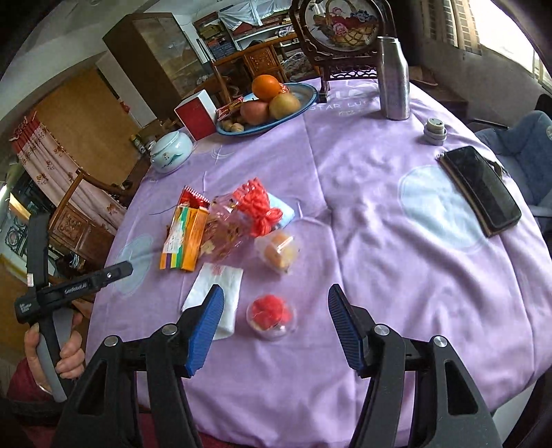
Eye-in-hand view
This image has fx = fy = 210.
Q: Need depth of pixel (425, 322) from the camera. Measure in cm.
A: That's 17.1 cm.
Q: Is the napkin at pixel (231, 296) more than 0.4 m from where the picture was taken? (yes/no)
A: no
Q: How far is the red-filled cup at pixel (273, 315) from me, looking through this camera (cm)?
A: It's 21.2 cm away.
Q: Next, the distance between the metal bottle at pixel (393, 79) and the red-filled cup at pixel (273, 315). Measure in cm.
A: Straight line: 47.0 cm.
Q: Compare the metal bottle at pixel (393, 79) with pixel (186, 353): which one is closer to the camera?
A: Should be pixel (186, 353).
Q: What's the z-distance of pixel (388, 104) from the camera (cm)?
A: Its depth is about 34.7 cm.
